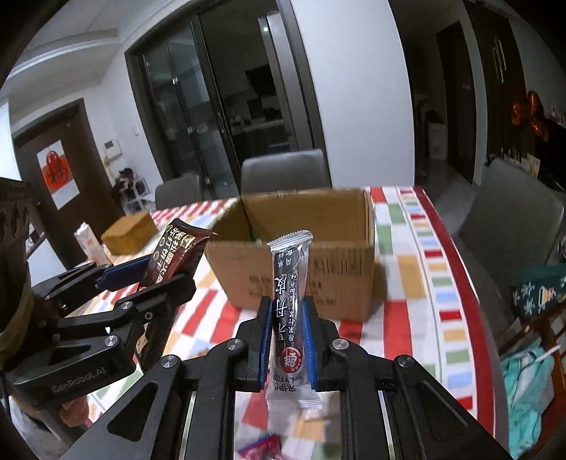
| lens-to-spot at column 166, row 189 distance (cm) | 97.0 |
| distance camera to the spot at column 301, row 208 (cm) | 37.1 |
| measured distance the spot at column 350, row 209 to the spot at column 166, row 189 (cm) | 97.6 |
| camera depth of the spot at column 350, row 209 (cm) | 34.2 |
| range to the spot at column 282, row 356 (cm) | 10.5 |
